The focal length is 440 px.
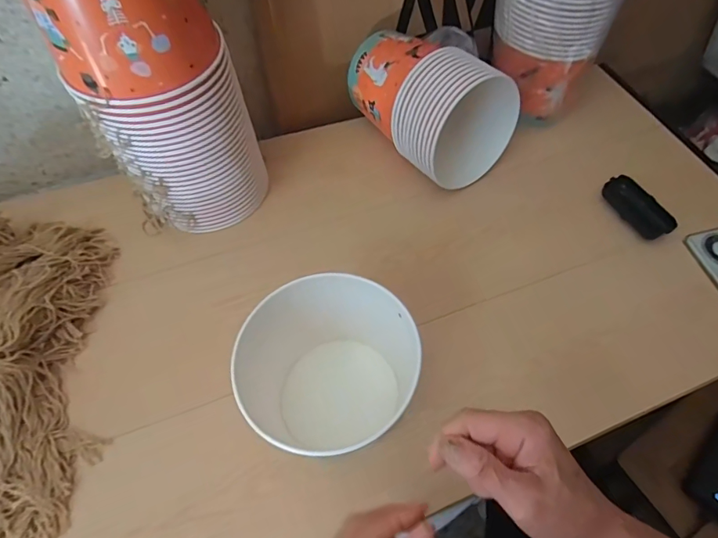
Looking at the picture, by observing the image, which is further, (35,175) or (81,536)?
(35,175)

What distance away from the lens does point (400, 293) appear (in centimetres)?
56.3

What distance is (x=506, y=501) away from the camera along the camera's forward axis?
27.2cm

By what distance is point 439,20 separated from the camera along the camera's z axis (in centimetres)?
71.6

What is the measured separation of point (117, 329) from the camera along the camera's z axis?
58.2 centimetres

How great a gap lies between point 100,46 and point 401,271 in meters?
0.385

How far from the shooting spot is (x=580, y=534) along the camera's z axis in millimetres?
266

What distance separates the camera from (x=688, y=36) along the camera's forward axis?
3.221 feet

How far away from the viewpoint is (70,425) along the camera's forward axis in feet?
1.695

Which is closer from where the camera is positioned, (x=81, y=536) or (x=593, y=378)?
(x=81, y=536)

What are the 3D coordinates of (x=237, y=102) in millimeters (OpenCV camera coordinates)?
(-150, -210, 581)

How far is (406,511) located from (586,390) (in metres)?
0.304

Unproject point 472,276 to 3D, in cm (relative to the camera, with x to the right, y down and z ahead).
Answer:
(14.6, 0.9, 55.1)

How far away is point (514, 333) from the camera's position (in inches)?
20.65

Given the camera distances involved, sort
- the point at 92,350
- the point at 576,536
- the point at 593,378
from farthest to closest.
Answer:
the point at 92,350 → the point at 593,378 → the point at 576,536

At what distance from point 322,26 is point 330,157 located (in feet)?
0.610

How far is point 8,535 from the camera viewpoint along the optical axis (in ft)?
1.497

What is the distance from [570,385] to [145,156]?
1.845 ft

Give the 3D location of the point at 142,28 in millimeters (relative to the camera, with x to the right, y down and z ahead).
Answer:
(-192, -217, 424)

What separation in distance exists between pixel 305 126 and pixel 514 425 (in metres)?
0.648

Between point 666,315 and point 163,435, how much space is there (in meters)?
0.626

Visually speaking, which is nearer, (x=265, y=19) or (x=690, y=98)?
(x=265, y=19)

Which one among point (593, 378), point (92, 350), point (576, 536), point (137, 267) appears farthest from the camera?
point (137, 267)
